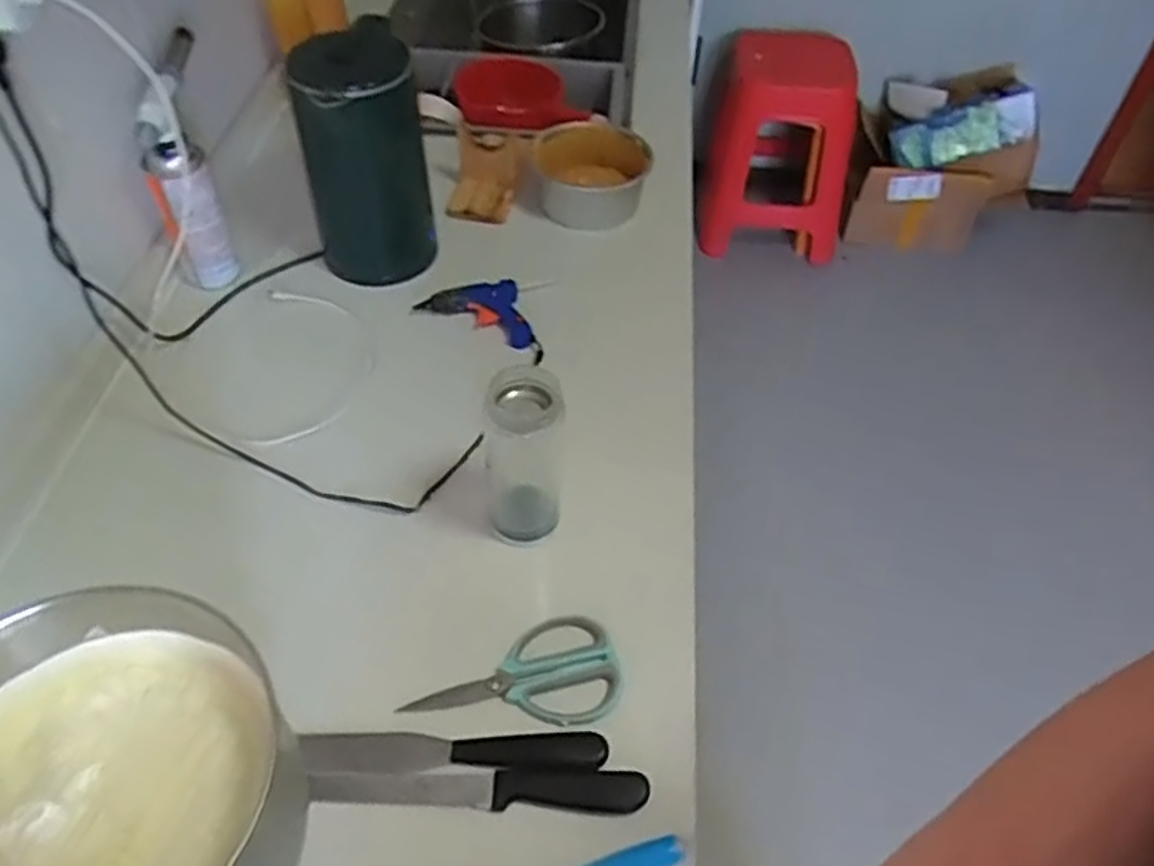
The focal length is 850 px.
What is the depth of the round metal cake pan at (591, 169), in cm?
115.8
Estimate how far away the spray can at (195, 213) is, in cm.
96.5
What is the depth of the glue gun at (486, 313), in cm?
101.9
